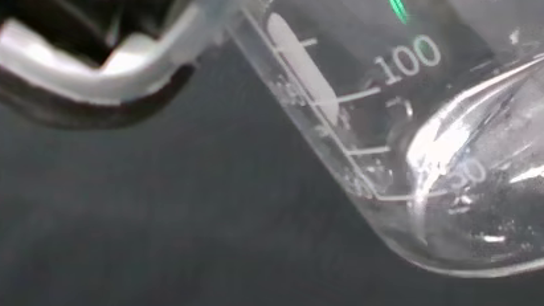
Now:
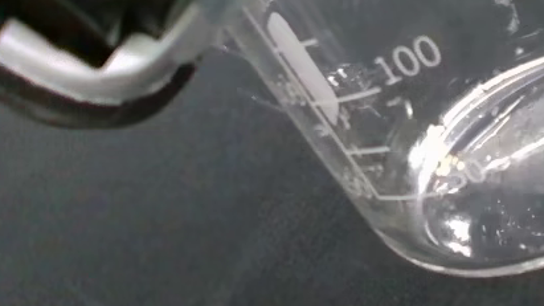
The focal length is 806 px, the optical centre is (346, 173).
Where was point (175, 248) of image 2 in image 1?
[243, 141]
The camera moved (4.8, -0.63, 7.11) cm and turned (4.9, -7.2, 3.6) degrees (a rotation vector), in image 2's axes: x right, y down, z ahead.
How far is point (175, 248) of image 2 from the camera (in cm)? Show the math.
In image 1: (243, 141)
Lens distortion: small
Corrected for the turn = (243, 141) rotated by (-4.9, 7.2, -3.6) degrees = (345, 213)
Disparity in x = 345 − 175 = 170 px
Pixels from centre = 345 − 346 = -1 px
Depth = (focal length × move right − pixels from centre × move ahead) ÷ disparity = (806 × 4.8 − (-1) × 7.11) ÷ 170 = (3868.8 − (-7.11)) ÷ 170 = 3875.91 ÷ 170 = 22.8 cm
